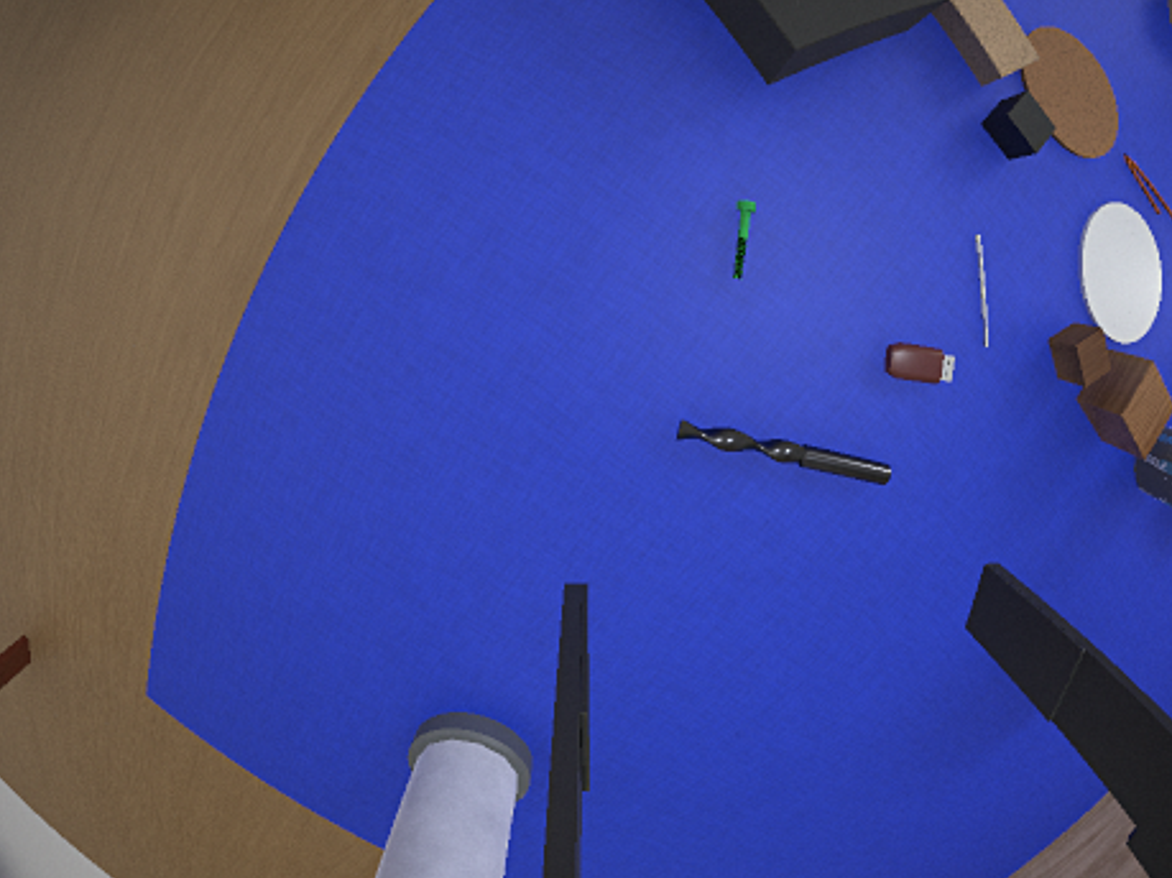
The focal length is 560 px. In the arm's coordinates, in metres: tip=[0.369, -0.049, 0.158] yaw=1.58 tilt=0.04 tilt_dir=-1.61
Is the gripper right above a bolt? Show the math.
Bolt: at (741, 233)
Spot straight below the gripper: (691, 410)
Error right in the image ≈ 0.023 m
Error up in the image ≈ 0.091 m
Image right, in the arm's axes = (cos(yaw), sin(yaw)) = (cos(1.58), sin(1.58)) = (-0.009, 1.000)
Image up, in the arm's axes = (-sin(yaw), cos(yaw)) = (-1.000, -0.009)
Move = error right × image right + error up × image up = 0.023 × (-0.009, 1.000) + 0.091 × (-1.000, -0.009) = (-0.091, 0.022) m
Target = tip + move = (0.369, -0.049) + (-0.091, 0.022) = (0.278, -0.027) m
Distance to move = √((-0.091)² + 0.022²) = 0.094 m
Lined up (within 0.02 m)? 0.094 ≥ 0.02, so no
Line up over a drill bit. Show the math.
Drill bit: at (790, 453)
Spot straight below the gripper: (691, 410)
Error right in the image ≈ 0.053 m
Error up in the image ≈ -0.019 m
Image right, in the arm's axes = (cos(yaw), sin(yaw)) = (cos(1.58), sin(1.58)) = (-0.009, 1.000)
Image up, in the arm's axes = (-sin(yaw), cos(yaw)) = (-1.000, -0.009)
Move = error right × image right + error up × image up = 0.053 × (-0.009, 1.000) + (-0.019) × (-1.000, -0.009) = (0.019, 0.053) m
Target = tip + move = (0.369, -0.049) + (0.019, 0.053) = (0.388, 0.004) m
Distance to move = √(0.019² + 0.053²) = 0.056 m
Lined up already (within 0.02 m)? 0.056 ≥ 0.02, so no
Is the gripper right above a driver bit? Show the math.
Driver bit: at (981, 292)
Spot straight below the gripper: (691, 410)
Error right in the image ≈ 0.168 m
Error up in the image ≈ 0.076 m
Image right, in the arm's axes = (cos(yaw), sin(yaw)) = (cos(1.58), sin(1.58)) = (-0.009, 1.000)
Image up, in the arm's axes = (-sin(yaw), cos(yaw)) = (-1.000, -0.009)
Move = error right × image right + error up × image up = 0.168 × (-0.009, 1.000) + 0.076 × (-1.000, -0.009) = (-0.078, 0.167) m
Target = tip + move = (0.369, -0.049) + (-0.078, 0.167) = (0.291, 0.118) m
Distance to move = √((-0.078)² + 0.167²) = 0.184 m
Lined up (within 0.02 m)? 0.184 ≥ 0.02, so no
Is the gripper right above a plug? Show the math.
Plug: at (917, 363)
Spot straight below the gripper: (691, 410)
Error right in the image ≈ 0.122 m
Error up in the image ≈ 0.032 m
Image right, in the arm's axes = (cos(yaw), sin(yaw)) = (cos(1.58), sin(1.58)) = (-0.009, 1.000)
Image up, in the arm's axes = (-sin(yaw), cos(yaw)) = (-1.000, -0.009)
Move = error right × image right + error up × image up = 0.122 × (-0.009, 1.000) + 0.032 × (-1.000, -0.009) = (-0.033, 0.122) m
Target = tip + move = (0.369, -0.049) + (-0.033, 0.122) = (0.336, 0.073) m
Distance to move = √((-0.033)² + 0.122²) = 0.126 m
Lined up (within 0.02 m)? 0.126 ≥ 0.02, so no
